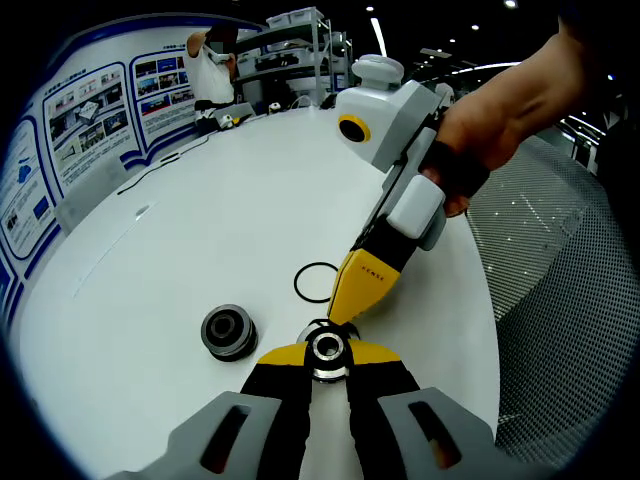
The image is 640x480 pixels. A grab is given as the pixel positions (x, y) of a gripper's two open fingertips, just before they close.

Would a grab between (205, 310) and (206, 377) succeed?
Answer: No

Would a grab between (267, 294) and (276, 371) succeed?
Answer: No

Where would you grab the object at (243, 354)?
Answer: [[203, 363], [259, 308]]

